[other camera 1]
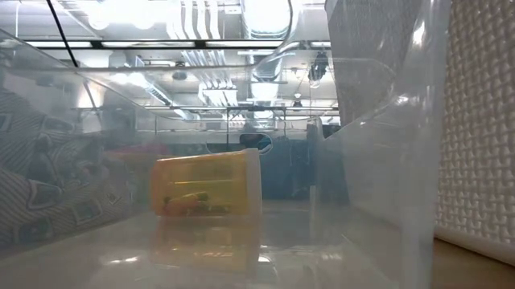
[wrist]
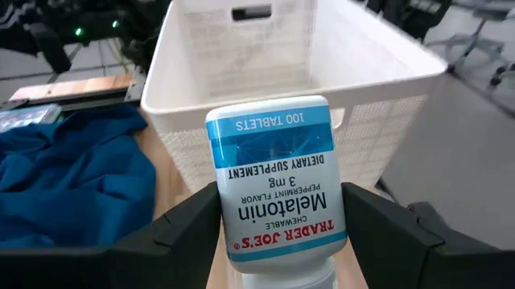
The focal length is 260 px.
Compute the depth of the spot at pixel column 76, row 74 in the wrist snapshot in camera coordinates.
about 263.9 cm
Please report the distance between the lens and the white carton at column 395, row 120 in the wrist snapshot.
about 27.6 cm
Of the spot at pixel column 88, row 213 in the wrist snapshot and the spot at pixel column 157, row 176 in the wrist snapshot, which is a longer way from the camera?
the spot at pixel column 157, row 176 in the wrist snapshot
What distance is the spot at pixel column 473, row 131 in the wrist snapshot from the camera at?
about 163.6 cm
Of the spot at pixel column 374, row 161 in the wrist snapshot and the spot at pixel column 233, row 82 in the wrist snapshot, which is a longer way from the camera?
the spot at pixel column 233, row 82 in the wrist snapshot
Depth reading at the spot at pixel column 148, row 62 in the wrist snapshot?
about 54.8 cm
